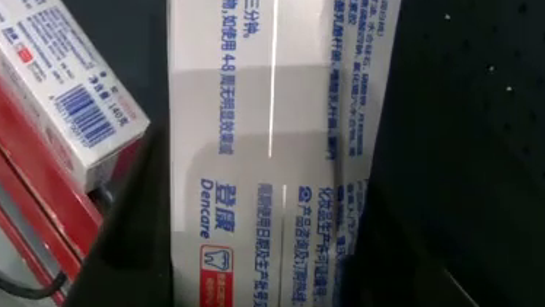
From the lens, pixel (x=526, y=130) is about 409 millimeters away.
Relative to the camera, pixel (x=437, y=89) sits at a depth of 425 millimeters.
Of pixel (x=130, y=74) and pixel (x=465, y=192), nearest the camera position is pixel (x=130, y=74).
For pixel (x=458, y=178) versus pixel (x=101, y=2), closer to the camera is pixel (x=101, y=2).
